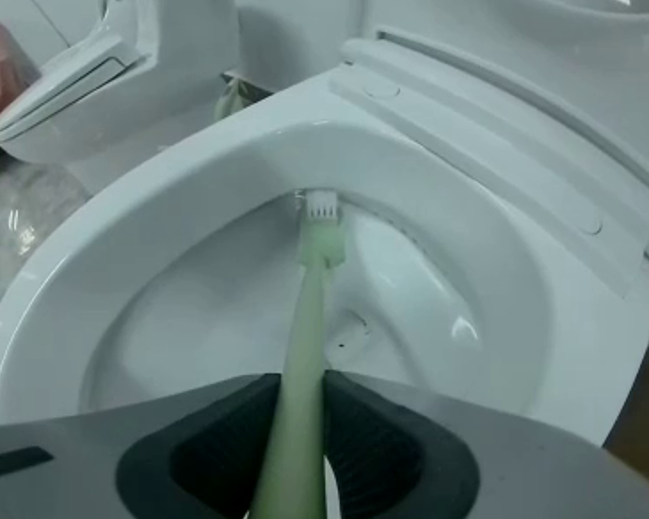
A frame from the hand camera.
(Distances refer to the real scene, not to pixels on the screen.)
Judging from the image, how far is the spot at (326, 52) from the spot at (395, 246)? 619 millimeters
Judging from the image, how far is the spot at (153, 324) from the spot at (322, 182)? 237 millimeters
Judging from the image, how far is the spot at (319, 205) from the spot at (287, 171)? 46 millimeters
